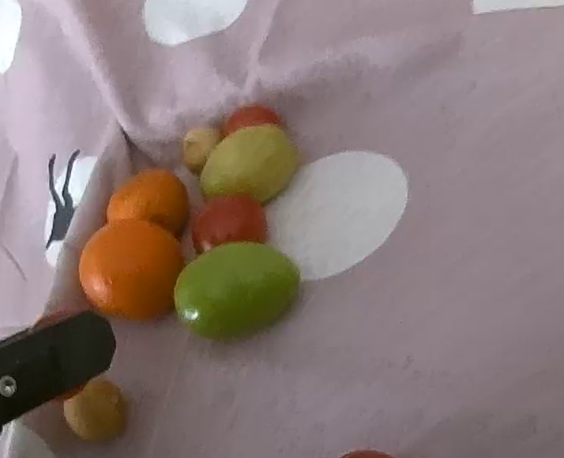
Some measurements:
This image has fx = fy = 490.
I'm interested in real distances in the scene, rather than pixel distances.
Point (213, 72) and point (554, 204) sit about 18 centimeters from each other.
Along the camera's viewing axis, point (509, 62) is 19 centimeters out.
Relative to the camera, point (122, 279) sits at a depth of 18 centimeters.
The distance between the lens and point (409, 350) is 14 centimeters.
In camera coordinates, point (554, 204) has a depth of 15 centimeters.
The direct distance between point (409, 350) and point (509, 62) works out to 14 centimeters.
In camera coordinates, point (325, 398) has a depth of 14 centimeters.
